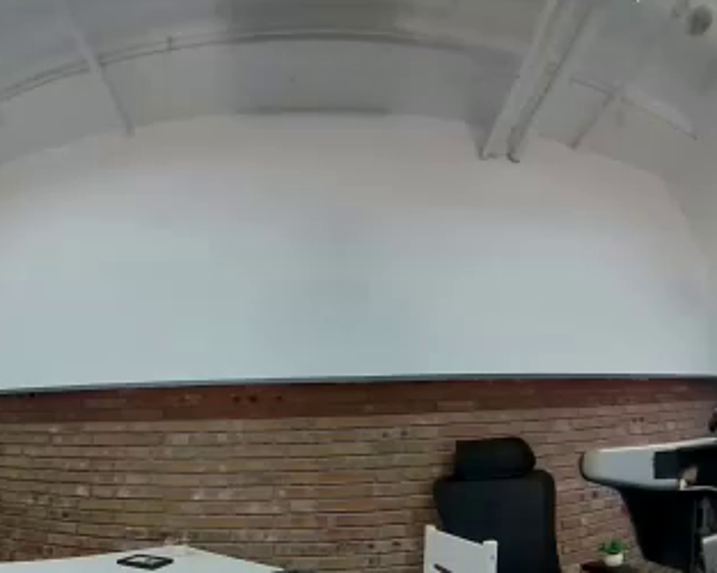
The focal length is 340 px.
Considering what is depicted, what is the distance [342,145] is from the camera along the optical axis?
6.434 feet

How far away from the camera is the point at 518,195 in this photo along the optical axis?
198.9 centimetres

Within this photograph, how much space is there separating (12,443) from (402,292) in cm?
202.9

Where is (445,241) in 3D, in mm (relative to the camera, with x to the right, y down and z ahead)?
(414, -219, 1726)

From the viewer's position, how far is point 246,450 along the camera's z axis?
123.8cm

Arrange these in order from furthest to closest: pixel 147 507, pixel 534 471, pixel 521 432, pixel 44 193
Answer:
pixel 44 193 → pixel 521 432 → pixel 534 471 → pixel 147 507

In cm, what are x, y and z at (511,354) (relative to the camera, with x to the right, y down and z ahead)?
(68.5, 26.9, 150.2)

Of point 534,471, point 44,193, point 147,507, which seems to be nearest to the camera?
point 147,507

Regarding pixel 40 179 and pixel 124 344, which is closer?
pixel 124 344

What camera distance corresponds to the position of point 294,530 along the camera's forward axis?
3.627 feet

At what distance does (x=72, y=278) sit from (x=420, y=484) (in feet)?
6.201

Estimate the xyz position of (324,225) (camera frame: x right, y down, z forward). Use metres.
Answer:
(-0.155, -0.287, 1.662)

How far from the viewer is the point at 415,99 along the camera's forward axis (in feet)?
6.941

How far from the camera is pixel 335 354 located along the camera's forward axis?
1.368 m

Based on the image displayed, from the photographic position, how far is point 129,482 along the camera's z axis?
107.1 centimetres

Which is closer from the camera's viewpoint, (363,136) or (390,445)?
(390,445)

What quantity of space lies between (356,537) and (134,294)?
1.439 metres

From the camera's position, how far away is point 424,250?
1.678 meters

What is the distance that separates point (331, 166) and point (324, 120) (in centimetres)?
40.3

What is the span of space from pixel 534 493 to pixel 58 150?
3220 mm

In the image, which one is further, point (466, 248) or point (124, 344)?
point (466, 248)

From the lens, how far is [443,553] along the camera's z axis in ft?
2.700

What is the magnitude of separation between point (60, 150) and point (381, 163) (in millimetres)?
2002
